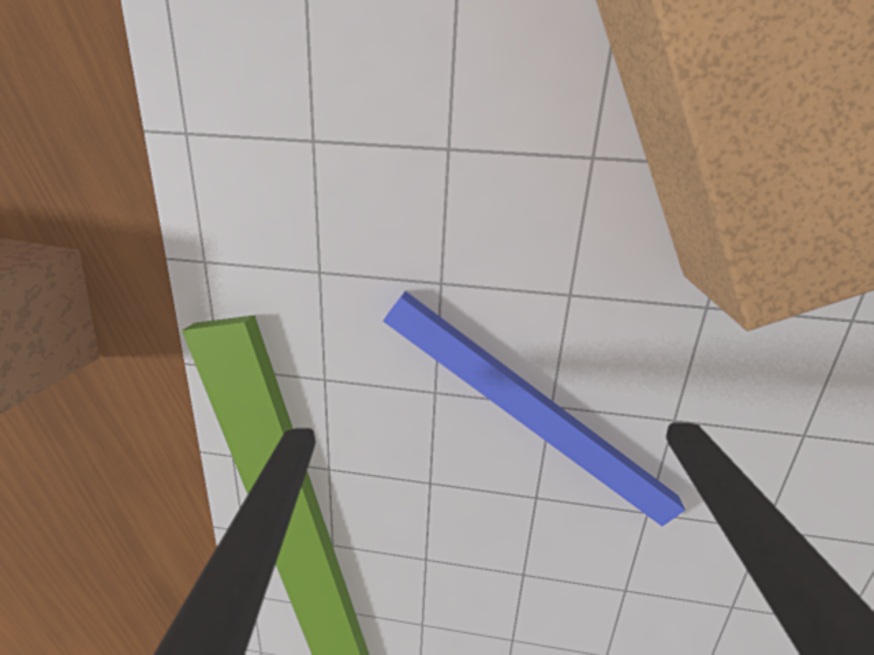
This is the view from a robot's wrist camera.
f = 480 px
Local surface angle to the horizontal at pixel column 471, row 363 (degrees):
0°
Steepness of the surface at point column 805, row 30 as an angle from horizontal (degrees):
0°
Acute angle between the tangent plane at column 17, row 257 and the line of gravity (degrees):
0°
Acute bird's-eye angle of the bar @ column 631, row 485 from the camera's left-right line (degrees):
37°
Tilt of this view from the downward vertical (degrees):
24°
